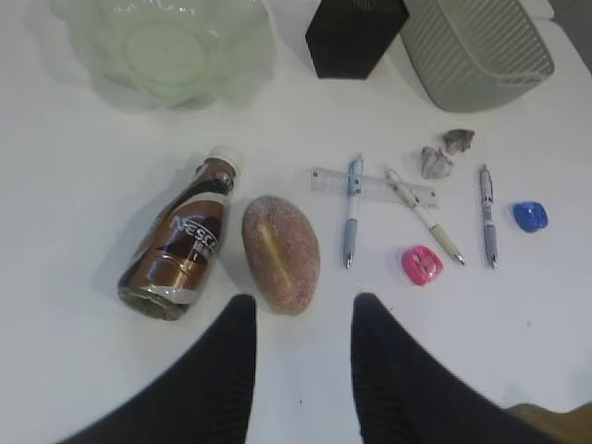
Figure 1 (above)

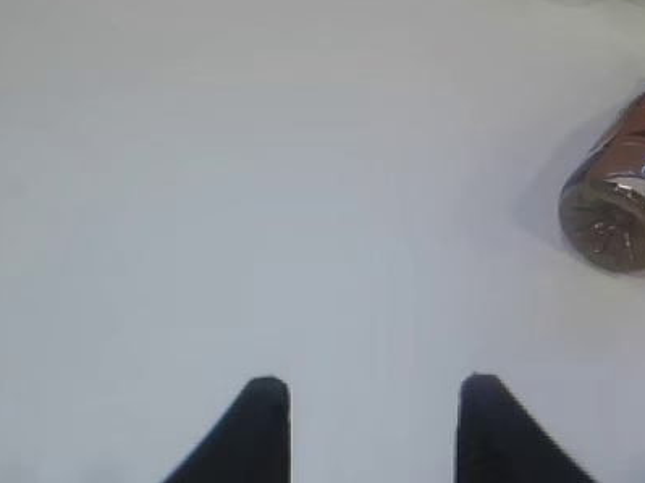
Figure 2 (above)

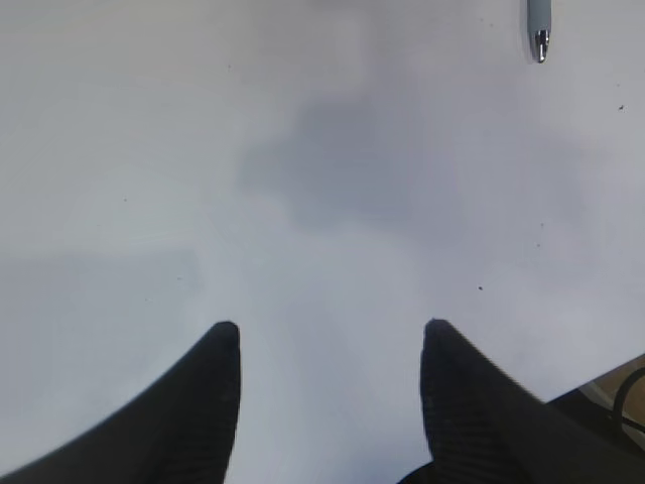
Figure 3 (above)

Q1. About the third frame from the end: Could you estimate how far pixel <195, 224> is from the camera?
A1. 14.5 in

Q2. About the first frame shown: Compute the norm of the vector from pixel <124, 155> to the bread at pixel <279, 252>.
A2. 7.1 in

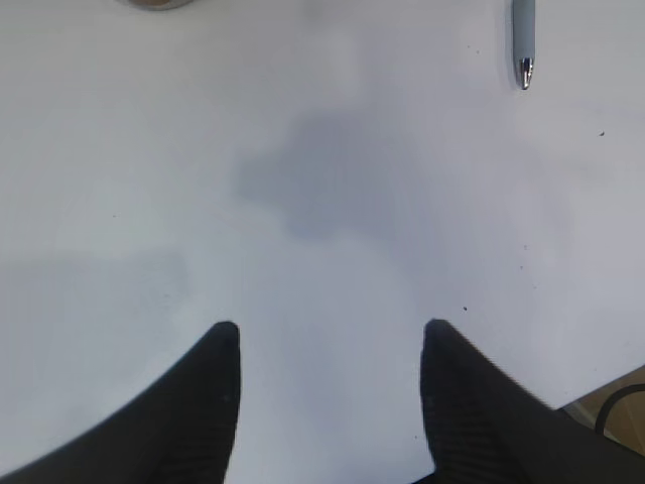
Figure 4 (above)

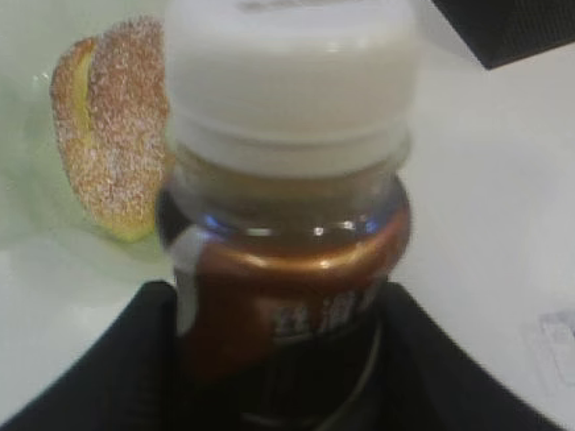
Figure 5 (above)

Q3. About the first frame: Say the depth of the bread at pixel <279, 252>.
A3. 15.1 in

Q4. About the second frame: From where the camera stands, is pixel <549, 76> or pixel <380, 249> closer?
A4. pixel <380, 249>

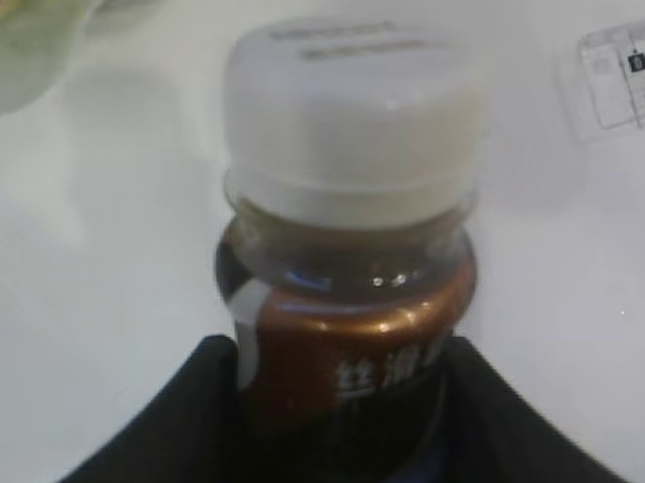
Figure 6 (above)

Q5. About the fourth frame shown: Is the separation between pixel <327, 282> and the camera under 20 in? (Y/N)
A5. Y

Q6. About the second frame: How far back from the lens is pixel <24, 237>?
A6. 16.5 in

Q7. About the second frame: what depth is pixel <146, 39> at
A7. 19.8 in

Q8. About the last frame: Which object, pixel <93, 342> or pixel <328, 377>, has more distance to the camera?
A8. pixel <93, 342>

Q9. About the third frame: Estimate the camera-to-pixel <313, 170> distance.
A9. 9.6 in

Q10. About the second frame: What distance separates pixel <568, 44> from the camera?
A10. 19.2 in

